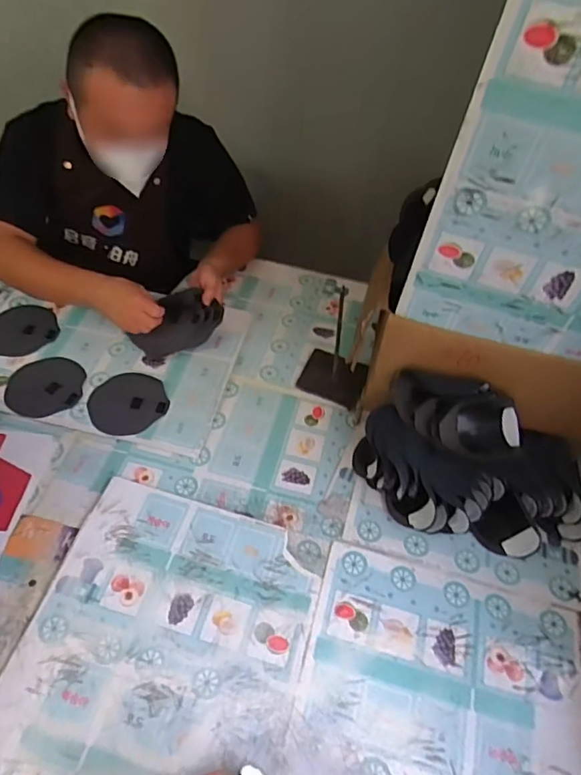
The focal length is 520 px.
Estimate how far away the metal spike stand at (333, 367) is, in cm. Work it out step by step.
Endpoints: (346, 288), (298, 389)
True size ≈ 21.4 cm
Apparent size = sqrt((346 - 298)^2 + (389 - 288)^2) = 112 px
Depth = focal length * true size / apparent size = 520 * 21.4 / 112 = 99.4 cm
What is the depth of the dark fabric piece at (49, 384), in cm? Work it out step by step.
Endpoints: (4, 400), (86, 374)
True size ≈ 16.6 cm
Apparent size = sqrt((86 - 4)^2 + (400 - 374)^2) = 86 px
Depth = focal length * true size / apparent size = 520 * 16.6 / 86 = 100.4 cm
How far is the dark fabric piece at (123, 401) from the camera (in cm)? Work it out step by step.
Endpoints: (86, 404), (170, 404)
True size ≈ 15.9 cm
Apparent size = 170 - 86 = 84 px
Depth = focal length * true size / apparent size = 520 * 15.9 / 84 = 98.4 cm
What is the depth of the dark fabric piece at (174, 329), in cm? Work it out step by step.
Endpoints: (143, 359), (221, 304)
True size ≈ 19.6 cm
Apparent size = sqrt((221 - 143)^2 + (359 - 304)^2) = 95 px
Depth = focal length * true size / apparent size = 520 * 19.6 / 95 = 107.3 cm
